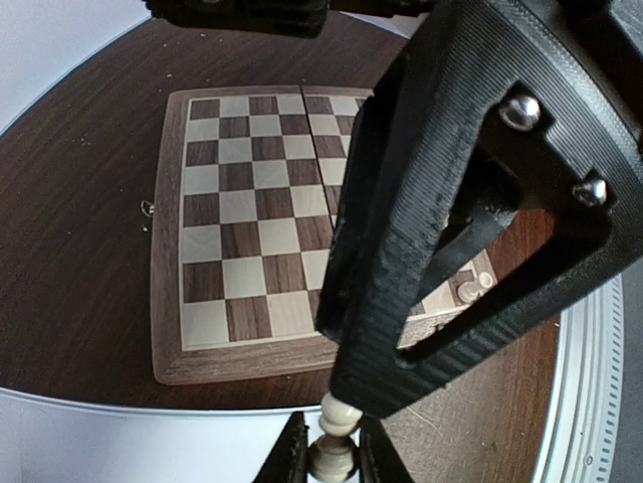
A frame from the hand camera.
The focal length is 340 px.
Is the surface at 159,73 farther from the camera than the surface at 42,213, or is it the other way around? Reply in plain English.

That would be the surface at 159,73.

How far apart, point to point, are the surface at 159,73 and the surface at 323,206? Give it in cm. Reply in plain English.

Roughly 29.4 centimetres in a straight line.

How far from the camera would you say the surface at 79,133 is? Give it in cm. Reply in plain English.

It's about 29.3 centimetres away.

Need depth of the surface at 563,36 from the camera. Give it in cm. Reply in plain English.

The surface at 563,36 sits about 3.9 centimetres away.

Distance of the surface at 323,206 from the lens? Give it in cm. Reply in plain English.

27.7 centimetres or so.

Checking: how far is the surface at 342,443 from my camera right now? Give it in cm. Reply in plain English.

The depth is 8.3 centimetres.

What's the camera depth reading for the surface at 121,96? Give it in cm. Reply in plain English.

Roughly 32.7 centimetres from the viewpoint.

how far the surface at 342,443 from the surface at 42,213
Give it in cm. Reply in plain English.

Around 33.7 centimetres, point to point.

